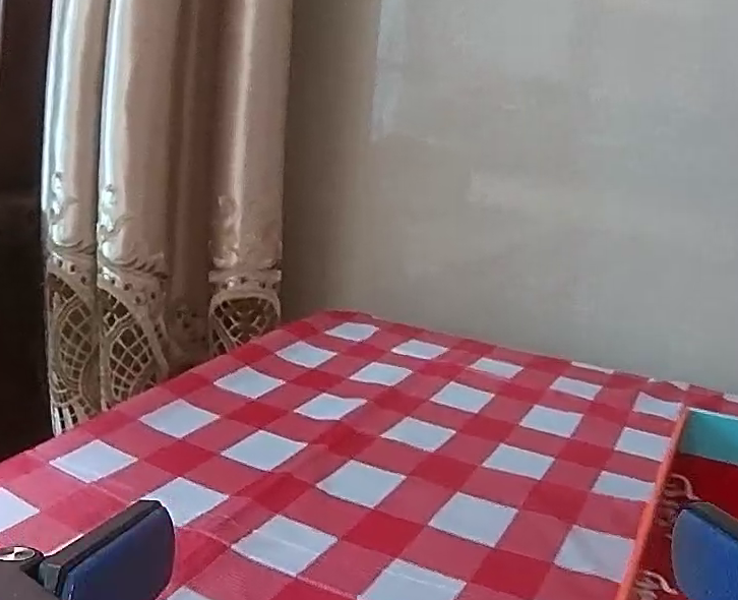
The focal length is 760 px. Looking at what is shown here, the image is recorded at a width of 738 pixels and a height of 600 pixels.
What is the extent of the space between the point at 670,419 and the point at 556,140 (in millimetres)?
227

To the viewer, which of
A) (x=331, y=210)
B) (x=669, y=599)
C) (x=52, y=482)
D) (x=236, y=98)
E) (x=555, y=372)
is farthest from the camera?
(x=331, y=210)

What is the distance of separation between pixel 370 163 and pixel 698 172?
0.263m

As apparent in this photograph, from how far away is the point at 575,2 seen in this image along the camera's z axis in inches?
20.26

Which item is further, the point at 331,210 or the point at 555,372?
the point at 331,210

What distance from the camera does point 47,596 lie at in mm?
83

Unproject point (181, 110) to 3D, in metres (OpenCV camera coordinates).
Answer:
(-0.147, -0.147, 0.566)

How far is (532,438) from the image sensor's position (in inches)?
15.63

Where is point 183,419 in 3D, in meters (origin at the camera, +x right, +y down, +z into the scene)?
(-0.098, 0.062, 0.389)

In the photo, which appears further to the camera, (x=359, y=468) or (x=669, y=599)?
(x=359, y=468)

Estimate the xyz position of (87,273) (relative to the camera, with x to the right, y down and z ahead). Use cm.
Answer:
(-22.1, -2.2, 56.6)

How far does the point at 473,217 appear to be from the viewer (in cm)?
58.5

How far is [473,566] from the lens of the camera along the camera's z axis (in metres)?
0.280

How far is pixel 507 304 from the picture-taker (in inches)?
22.97

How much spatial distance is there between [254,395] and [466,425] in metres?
0.121

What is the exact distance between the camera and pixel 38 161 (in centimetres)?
64.1

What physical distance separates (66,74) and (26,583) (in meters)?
0.537

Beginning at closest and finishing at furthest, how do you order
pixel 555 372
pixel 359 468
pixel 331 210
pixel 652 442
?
1. pixel 359 468
2. pixel 652 442
3. pixel 555 372
4. pixel 331 210

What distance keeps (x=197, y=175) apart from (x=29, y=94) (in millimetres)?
201

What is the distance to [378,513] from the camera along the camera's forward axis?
0.316 meters

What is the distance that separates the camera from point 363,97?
0.610 m

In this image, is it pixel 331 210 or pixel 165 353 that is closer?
pixel 165 353

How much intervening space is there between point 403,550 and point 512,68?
0.389 metres
